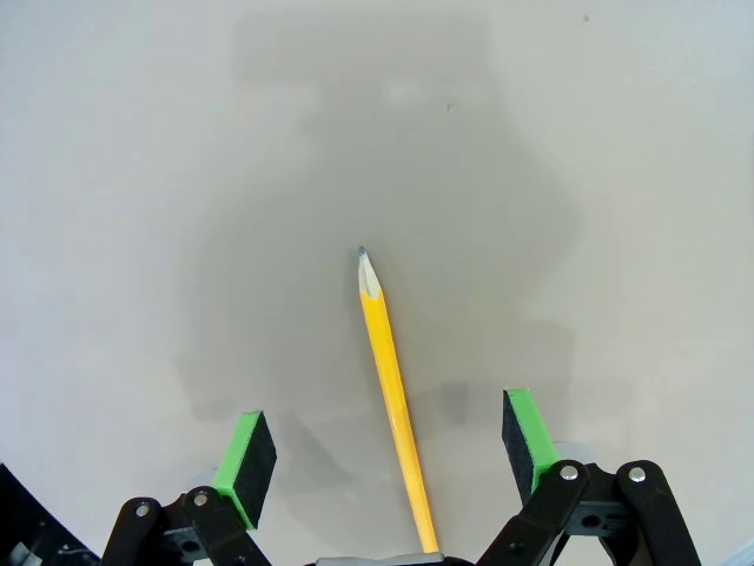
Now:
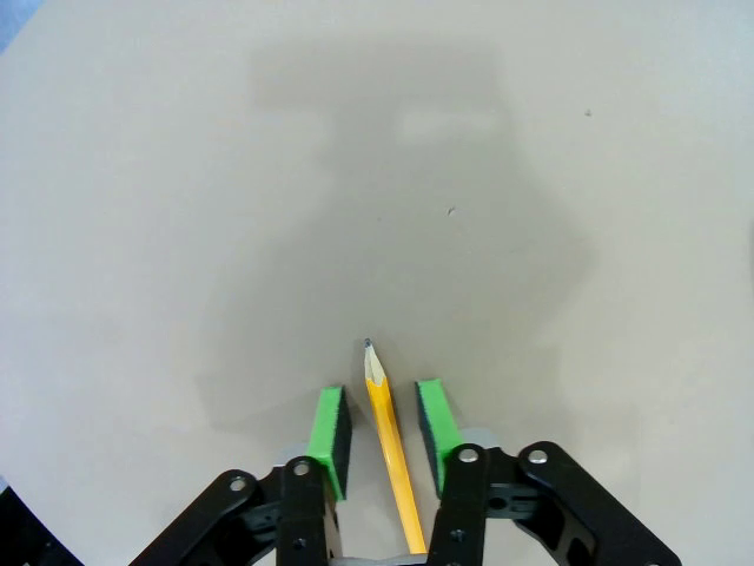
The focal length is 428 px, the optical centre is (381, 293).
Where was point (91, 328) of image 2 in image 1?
[69, 259]
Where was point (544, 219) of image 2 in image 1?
[547, 123]
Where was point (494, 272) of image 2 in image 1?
[496, 177]
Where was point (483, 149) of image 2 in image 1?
[482, 48]
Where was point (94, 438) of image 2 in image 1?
[74, 383]
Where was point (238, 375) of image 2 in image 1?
[223, 298]
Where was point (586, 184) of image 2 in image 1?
[588, 89]
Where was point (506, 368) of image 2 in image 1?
[510, 283]
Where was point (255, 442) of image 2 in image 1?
[241, 375]
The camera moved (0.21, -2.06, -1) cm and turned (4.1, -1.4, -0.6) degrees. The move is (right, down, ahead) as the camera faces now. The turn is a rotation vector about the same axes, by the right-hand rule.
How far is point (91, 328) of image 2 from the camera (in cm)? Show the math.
Match in image 1: (69, 259)
Lens distortion: too large to triangulate
Depth by eye ≈ 15.8 cm
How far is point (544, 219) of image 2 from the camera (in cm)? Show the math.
Match in image 1: (547, 123)
Lens distortion: too large to triangulate
Depth by eye ≈ 13.5 cm
